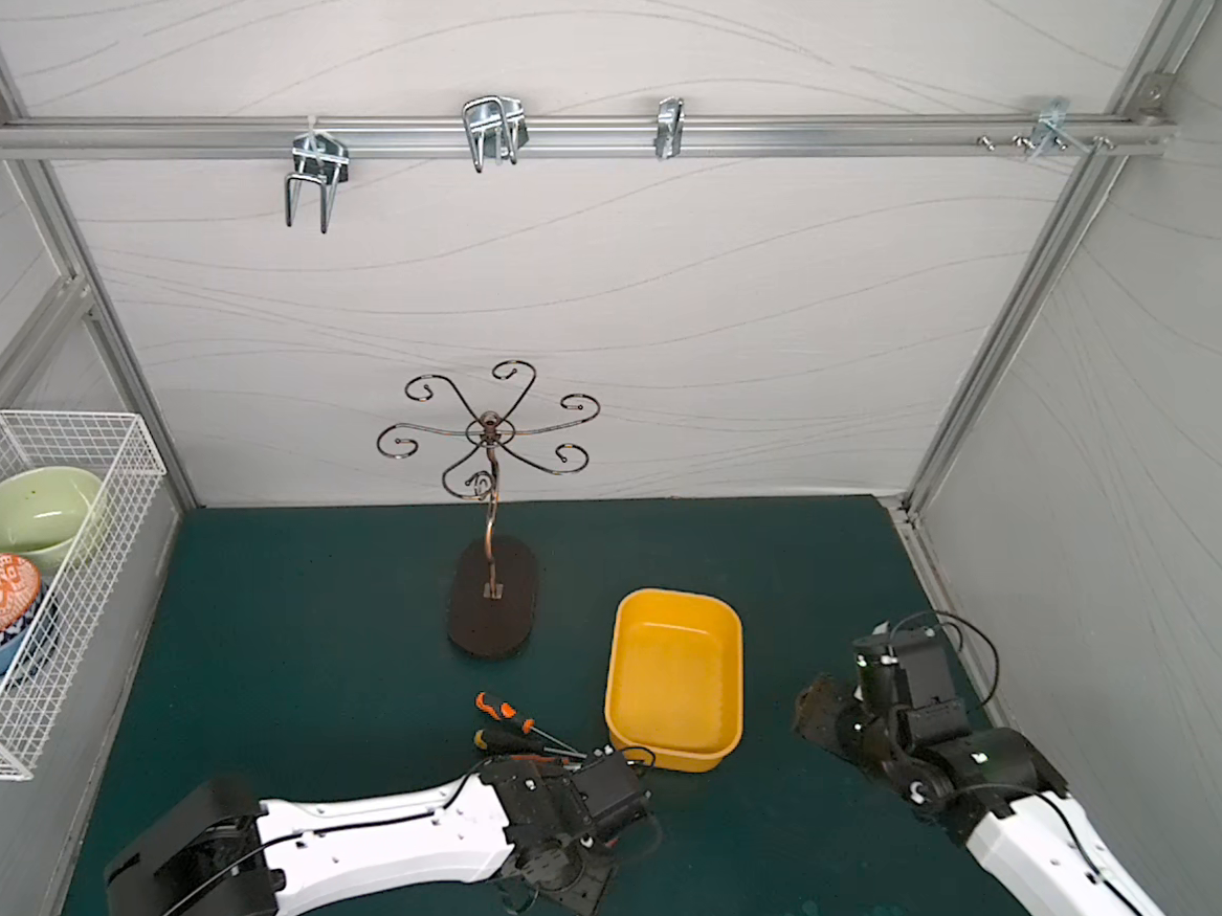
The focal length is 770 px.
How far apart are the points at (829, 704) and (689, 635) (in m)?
0.348
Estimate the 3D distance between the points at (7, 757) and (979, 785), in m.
0.705
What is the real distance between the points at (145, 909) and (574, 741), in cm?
58.2
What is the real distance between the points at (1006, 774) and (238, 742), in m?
0.797
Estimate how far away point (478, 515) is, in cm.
96.6
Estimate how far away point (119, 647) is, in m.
1.068
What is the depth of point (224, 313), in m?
0.999
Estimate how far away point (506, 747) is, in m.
0.950
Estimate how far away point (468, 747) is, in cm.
95.2
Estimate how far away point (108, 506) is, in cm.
71.4
